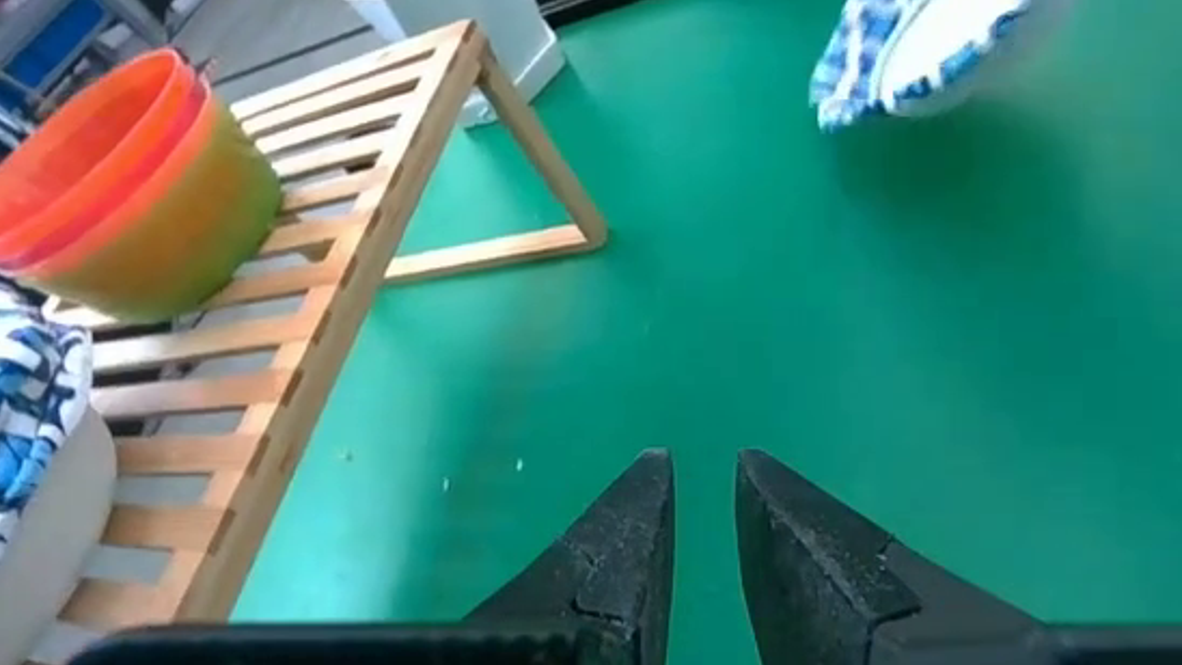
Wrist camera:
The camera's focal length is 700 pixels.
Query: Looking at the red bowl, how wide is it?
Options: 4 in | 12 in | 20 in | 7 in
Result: 4 in
